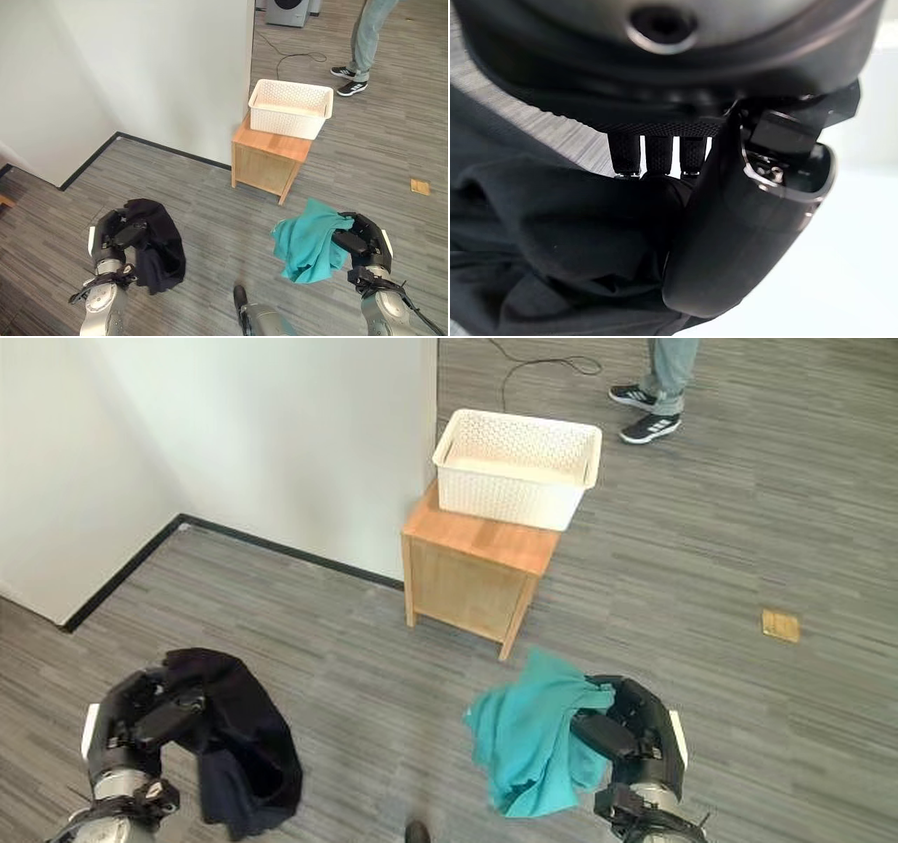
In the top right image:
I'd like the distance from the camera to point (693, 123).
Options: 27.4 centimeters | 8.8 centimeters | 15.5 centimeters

8.8 centimeters

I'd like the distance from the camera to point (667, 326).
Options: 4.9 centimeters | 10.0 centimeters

10.0 centimeters

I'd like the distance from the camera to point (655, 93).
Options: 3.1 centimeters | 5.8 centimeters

5.8 centimeters

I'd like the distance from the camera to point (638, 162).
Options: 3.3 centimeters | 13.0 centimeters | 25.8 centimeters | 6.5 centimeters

13.0 centimeters

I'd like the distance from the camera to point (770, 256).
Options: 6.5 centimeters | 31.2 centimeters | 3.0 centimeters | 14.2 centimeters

6.5 centimeters

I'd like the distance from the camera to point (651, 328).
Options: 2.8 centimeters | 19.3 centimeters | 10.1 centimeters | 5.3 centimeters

10.1 centimeters

